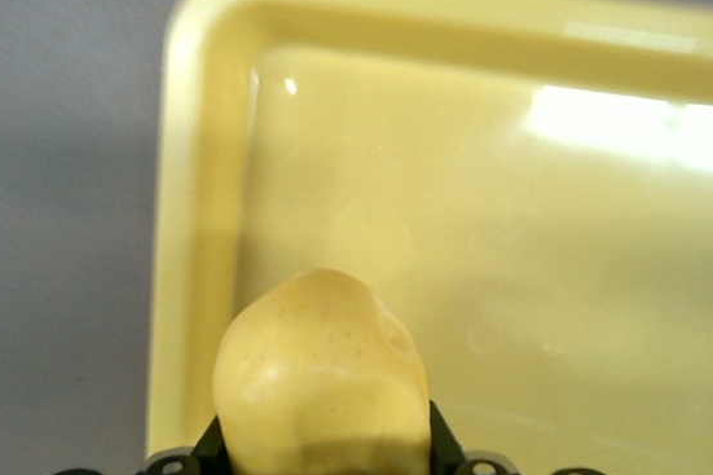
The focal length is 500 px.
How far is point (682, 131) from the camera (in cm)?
20.6
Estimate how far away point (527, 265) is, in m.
0.220
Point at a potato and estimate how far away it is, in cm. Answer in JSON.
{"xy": [322, 401], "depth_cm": 11.7}
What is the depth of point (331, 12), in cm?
19.6
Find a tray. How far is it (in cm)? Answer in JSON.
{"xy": [537, 165], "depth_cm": 21.1}
